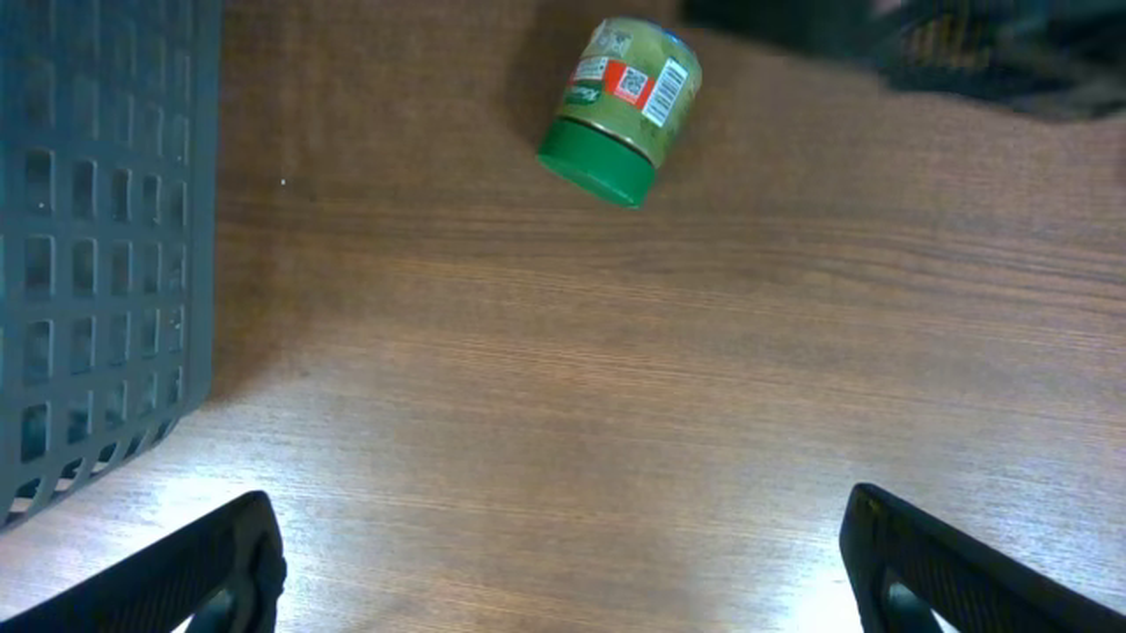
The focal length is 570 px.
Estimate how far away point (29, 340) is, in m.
0.23
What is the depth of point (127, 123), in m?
0.28
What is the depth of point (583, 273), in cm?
37.0
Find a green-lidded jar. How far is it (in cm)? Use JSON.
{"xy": [620, 108], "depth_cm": 29.4}
